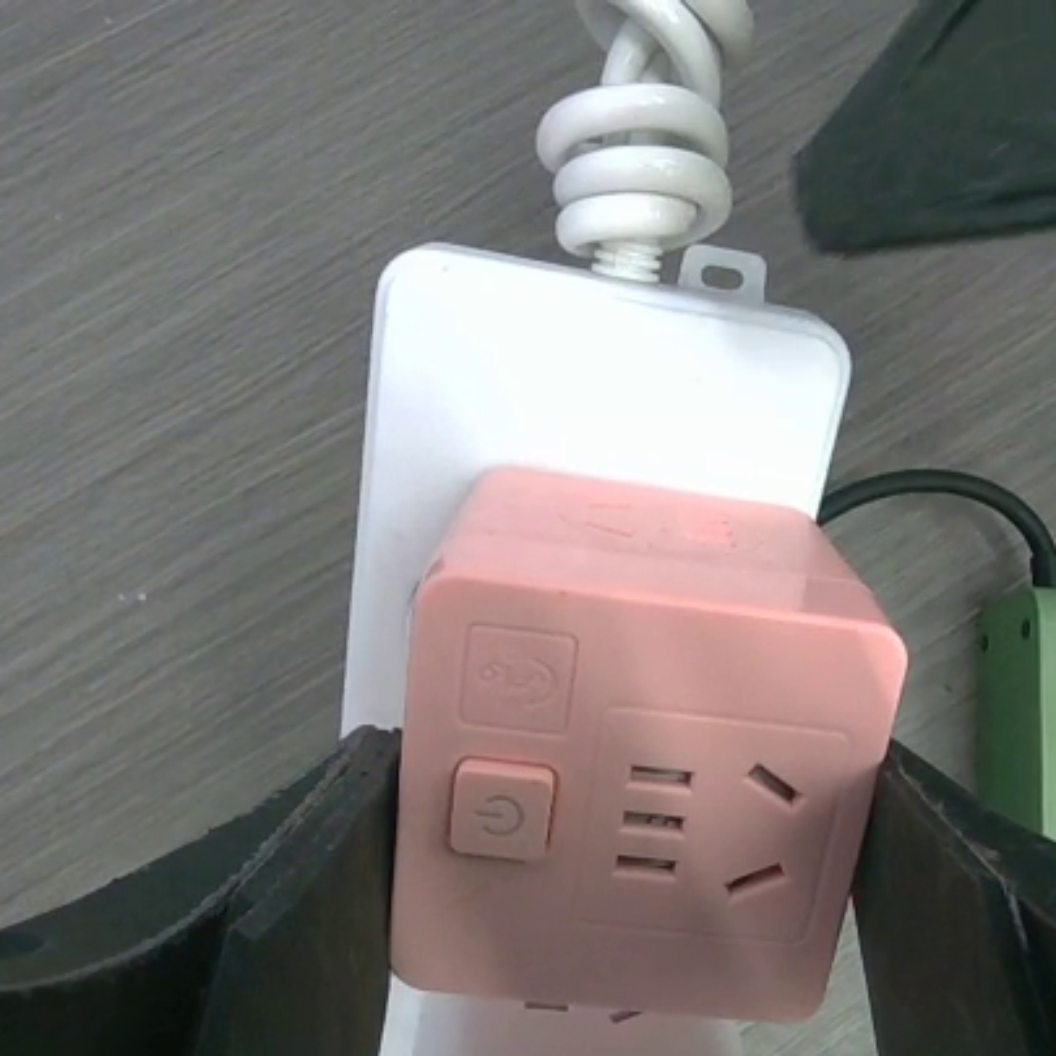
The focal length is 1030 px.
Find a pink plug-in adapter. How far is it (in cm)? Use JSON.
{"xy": [658, 676], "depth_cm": 12.0}
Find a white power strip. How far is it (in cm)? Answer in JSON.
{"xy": [692, 384], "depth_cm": 16.8}
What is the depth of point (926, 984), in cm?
10.6
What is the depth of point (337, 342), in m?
0.340
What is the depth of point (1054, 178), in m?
0.108
